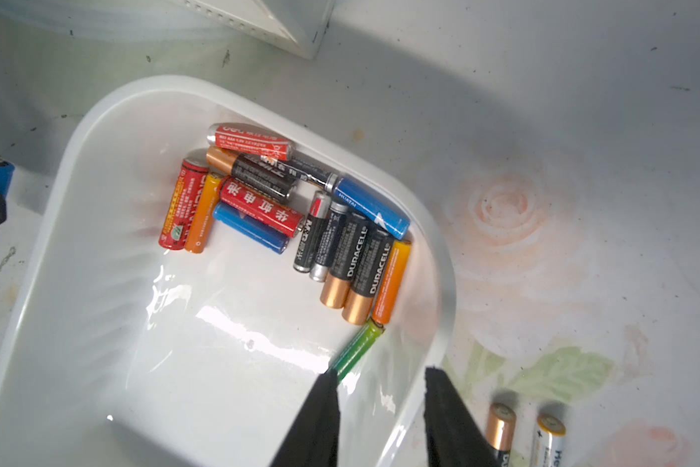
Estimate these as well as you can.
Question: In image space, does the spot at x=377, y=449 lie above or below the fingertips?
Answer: below

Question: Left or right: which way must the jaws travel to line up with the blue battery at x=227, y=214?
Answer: left

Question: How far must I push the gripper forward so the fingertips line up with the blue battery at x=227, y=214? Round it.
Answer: about 10 centimeters

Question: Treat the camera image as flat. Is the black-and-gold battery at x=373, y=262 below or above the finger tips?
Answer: above

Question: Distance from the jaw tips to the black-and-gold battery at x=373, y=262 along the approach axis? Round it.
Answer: about 8 centimeters

